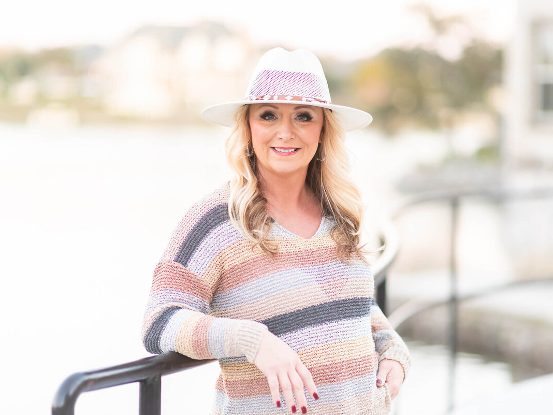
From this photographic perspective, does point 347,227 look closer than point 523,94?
Yes

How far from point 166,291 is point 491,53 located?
73.4 ft

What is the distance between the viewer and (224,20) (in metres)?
31.4

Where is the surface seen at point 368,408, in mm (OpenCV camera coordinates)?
(184, 399, 1435)

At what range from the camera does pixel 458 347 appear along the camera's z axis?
649 centimetres

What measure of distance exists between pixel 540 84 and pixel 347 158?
31.3 ft

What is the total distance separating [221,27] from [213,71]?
2.08 meters

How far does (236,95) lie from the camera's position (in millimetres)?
30968

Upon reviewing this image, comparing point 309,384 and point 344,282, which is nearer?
point 309,384

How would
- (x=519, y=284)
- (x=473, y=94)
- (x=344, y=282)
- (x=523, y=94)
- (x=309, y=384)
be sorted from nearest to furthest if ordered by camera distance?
1. (x=309, y=384)
2. (x=344, y=282)
3. (x=519, y=284)
4. (x=523, y=94)
5. (x=473, y=94)

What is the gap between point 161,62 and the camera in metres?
31.7

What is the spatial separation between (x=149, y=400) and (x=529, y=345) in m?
4.94

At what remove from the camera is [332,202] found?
5.16ft

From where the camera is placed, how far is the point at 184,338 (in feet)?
3.89

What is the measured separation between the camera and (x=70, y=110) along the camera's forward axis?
31087 millimetres

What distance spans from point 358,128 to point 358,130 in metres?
0.10

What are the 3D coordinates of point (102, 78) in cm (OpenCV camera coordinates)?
(-756, -561, 3142)

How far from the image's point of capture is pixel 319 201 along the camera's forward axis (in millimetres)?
1586

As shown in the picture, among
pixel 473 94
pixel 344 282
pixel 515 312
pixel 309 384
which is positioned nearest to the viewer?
pixel 309 384

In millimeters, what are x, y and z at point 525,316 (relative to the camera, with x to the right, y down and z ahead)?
(1892, 831, 5494)

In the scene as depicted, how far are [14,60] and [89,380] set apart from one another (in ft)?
112

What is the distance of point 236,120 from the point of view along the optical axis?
4.97 ft

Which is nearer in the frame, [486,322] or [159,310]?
[159,310]
